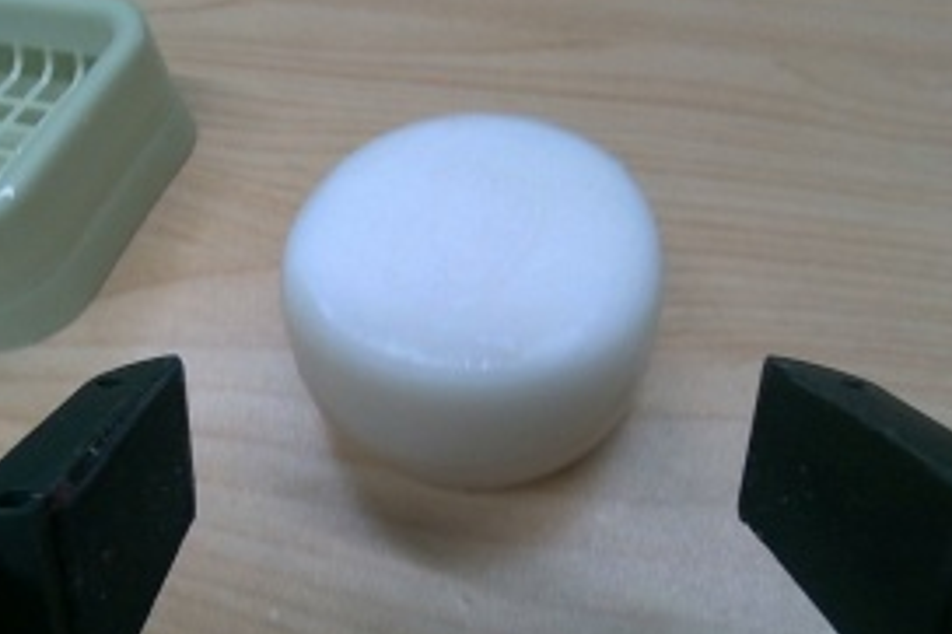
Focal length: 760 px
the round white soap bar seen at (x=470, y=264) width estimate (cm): 5.9
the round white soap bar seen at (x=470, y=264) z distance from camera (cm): 12.1
